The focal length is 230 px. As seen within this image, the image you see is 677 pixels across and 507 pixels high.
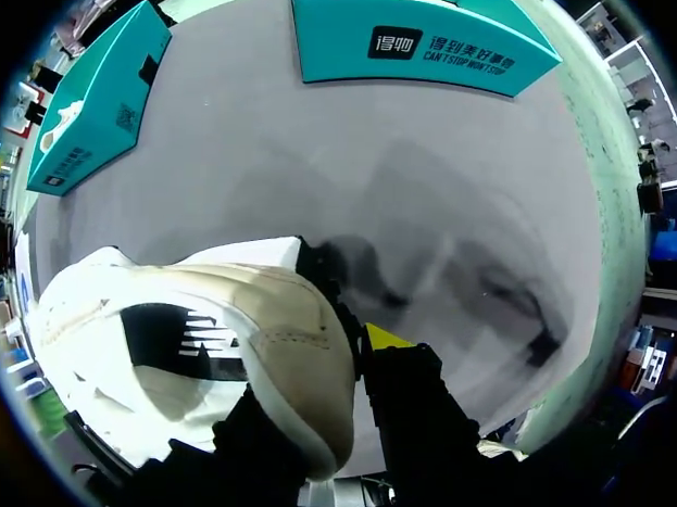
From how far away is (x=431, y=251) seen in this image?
0.827 feet

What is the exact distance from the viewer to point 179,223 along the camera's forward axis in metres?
0.241

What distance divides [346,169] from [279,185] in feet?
0.250

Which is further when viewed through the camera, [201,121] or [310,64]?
[201,121]

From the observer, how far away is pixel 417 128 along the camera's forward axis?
0.806ft

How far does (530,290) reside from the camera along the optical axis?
0.852 ft

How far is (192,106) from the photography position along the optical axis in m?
0.233

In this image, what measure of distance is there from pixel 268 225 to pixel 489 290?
0.289 metres

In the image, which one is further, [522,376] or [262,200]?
[522,376]

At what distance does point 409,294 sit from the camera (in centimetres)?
25.3

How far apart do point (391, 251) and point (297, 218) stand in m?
0.110

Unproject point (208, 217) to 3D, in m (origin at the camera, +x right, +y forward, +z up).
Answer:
(-0.157, 0.242, 0.041)

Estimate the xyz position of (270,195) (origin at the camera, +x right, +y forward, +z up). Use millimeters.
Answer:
(-77, 244, 64)

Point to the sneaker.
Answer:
(265,330)

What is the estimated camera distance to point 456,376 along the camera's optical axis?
0.259 m

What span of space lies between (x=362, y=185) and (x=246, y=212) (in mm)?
135

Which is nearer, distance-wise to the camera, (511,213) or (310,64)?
(310,64)

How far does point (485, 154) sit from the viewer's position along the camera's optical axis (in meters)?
0.250
